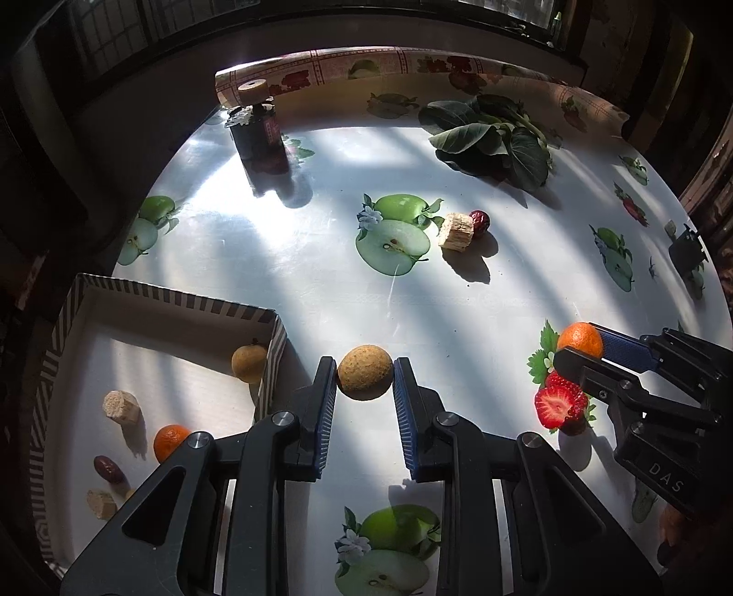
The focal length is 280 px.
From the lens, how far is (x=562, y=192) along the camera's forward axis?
27.1 cm

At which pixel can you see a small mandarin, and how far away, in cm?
(169, 441), 12.7 cm

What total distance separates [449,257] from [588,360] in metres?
0.139

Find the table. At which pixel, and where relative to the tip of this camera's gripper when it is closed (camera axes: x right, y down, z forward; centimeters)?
[284, 256], offset (-6.4, -7.0, 9.4)

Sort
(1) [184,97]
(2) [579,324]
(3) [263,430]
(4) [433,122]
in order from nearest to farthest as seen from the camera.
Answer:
1. (3) [263,430]
2. (2) [579,324]
3. (4) [433,122]
4. (1) [184,97]

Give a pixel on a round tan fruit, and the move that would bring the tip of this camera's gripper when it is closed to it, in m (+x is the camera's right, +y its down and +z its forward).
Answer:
(364, 372), offset (0.001, -0.005, -0.020)

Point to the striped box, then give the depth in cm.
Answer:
(174, 300), 16.7 cm

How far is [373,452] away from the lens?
6.22 inches

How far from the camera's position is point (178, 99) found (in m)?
0.729

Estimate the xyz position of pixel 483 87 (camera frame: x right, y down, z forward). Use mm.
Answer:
(218, -383, 369)

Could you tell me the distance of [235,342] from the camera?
182mm

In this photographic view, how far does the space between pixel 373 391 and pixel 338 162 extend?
25.4 cm

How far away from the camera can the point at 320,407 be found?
0.085 metres

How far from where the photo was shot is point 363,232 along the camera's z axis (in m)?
0.235

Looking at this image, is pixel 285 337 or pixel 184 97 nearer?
pixel 285 337

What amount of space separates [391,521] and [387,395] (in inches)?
3.38

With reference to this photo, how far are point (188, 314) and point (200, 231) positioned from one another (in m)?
0.107

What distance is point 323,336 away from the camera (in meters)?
0.194

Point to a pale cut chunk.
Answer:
(121,405)

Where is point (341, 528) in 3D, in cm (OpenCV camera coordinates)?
(-1.3, 14.3, 13.4)

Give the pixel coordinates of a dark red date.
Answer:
[107, 469]

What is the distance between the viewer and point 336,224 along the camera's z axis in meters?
0.239

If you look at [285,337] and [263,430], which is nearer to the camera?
[263,430]
